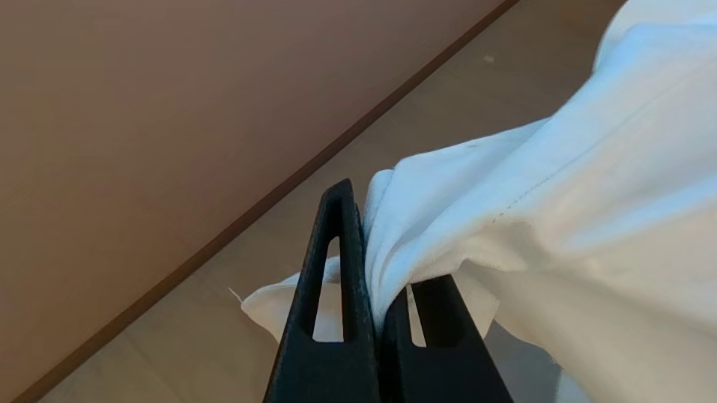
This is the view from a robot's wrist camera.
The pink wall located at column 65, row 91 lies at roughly 61 centimeters from the camera.
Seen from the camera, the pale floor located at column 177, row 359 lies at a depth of 99 centimeters.
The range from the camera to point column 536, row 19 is 171 centimeters.
